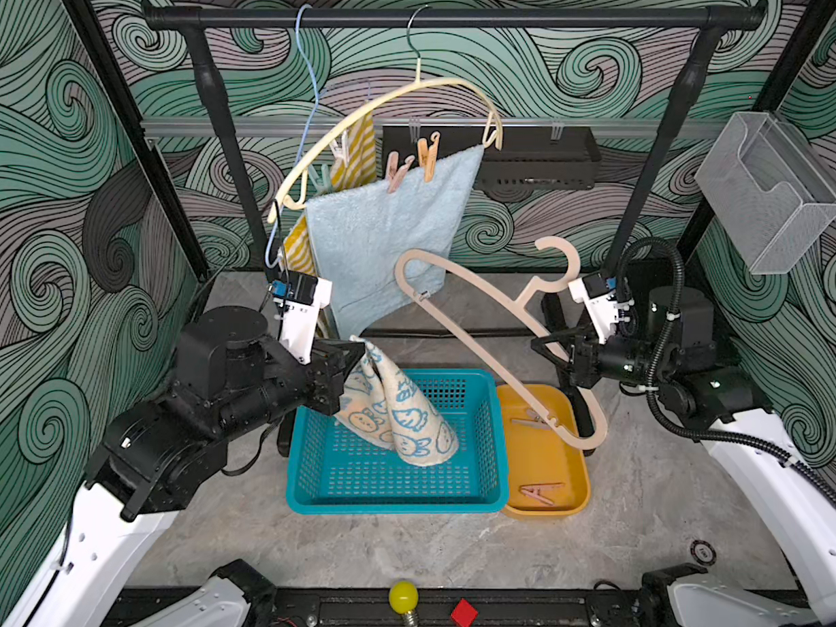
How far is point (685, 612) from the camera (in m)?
0.616
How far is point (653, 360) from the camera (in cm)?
56.4
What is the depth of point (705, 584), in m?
0.617
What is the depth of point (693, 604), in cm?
60.3
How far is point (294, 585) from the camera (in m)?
0.787
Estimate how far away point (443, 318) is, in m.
0.807
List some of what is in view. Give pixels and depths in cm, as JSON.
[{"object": "orange clothespin", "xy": [427, 156], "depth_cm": 67.0}, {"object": "blue wire hanger", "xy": [269, 243], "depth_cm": 56.1}]
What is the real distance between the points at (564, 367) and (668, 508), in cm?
40.5
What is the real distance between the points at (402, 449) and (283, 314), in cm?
32.3
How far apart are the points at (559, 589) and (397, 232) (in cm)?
62.0
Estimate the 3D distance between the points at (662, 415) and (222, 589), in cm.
57.9
